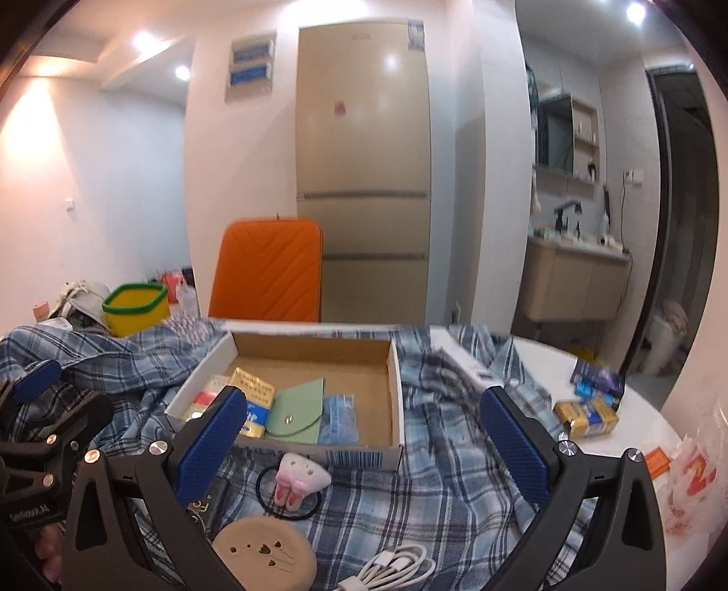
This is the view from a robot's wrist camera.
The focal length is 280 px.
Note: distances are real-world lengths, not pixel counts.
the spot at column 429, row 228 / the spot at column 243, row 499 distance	41 in.
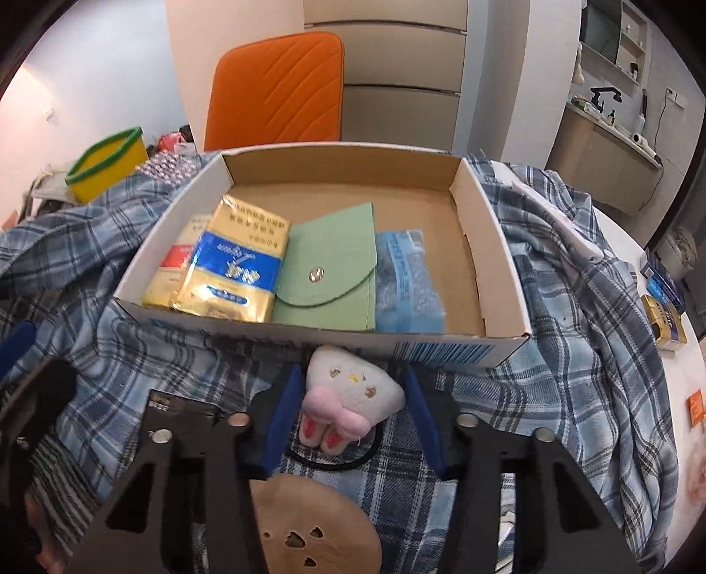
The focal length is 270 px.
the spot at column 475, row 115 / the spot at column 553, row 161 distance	19 in.
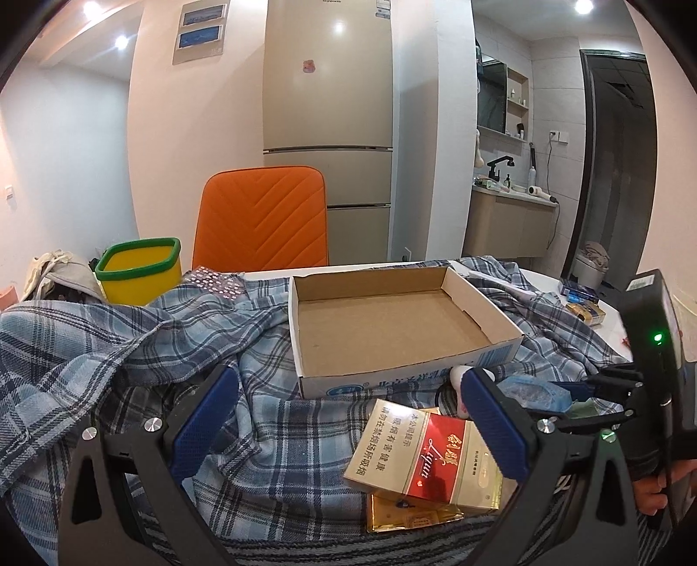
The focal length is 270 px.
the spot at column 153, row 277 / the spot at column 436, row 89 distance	52 in.
